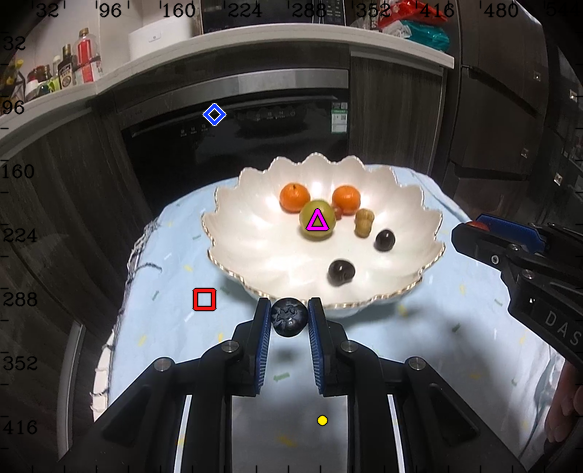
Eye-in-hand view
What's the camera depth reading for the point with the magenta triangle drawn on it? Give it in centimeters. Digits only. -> 27
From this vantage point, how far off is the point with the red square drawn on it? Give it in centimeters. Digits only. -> 24
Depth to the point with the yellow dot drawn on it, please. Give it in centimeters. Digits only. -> 14
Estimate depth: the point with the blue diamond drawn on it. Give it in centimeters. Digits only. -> 43
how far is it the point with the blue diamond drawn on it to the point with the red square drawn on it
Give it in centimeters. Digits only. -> 43
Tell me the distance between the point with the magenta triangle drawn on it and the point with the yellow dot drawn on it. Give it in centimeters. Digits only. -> 22
